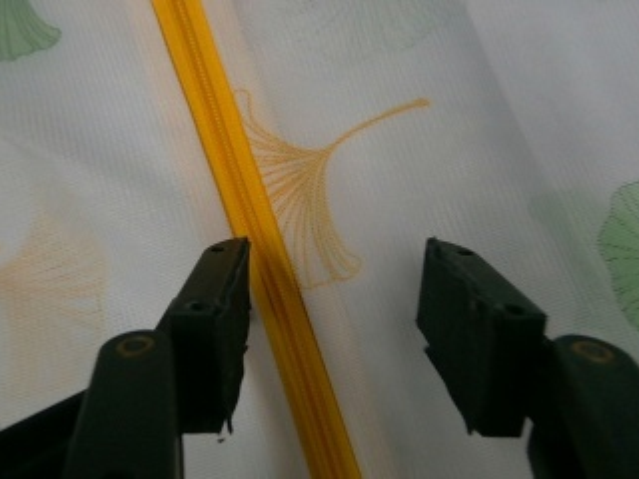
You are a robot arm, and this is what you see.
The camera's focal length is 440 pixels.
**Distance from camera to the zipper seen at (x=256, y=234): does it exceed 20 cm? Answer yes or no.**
no

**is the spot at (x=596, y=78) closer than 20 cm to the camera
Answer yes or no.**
yes

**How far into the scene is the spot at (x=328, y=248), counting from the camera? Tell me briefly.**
The spot at (x=328, y=248) has a depth from the camera of 11.0 cm.

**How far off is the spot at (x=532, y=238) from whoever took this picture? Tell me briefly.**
The distance between the lens and the spot at (x=532, y=238) is 11.2 cm.

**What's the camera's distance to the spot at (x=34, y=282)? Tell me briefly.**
The distance between the lens and the spot at (x=34, y=282) is 10.8 cm.

